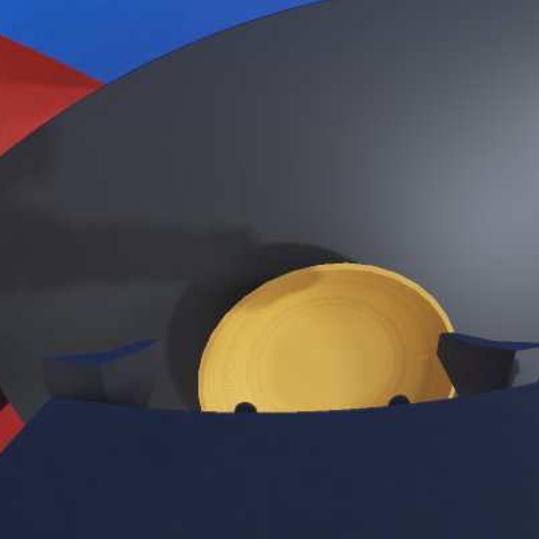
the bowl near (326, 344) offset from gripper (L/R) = right: 2 centimeters
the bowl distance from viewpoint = 21 centimeters
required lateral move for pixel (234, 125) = left
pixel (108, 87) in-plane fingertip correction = left: 11 centimeters, up: 12 centimeters
